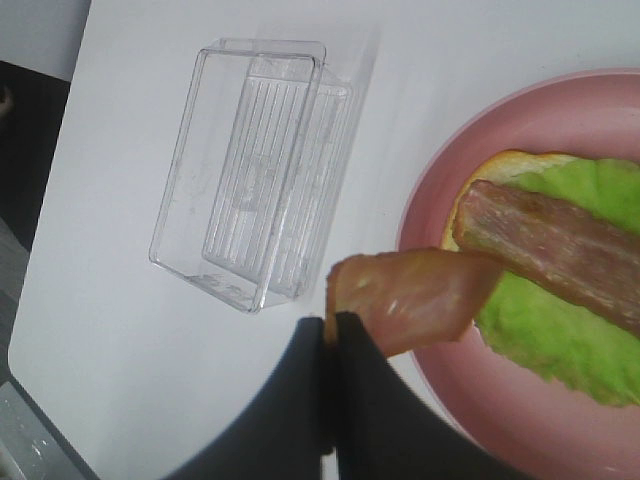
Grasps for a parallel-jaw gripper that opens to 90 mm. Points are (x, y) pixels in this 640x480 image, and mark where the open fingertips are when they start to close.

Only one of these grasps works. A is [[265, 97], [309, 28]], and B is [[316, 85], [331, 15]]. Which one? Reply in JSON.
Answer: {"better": "A", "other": "off_balance"}

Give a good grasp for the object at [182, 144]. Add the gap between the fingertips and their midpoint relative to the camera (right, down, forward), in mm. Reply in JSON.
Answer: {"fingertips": [[250, 93], [259, 31]], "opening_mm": 53, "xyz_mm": [-56, -136, 428]}

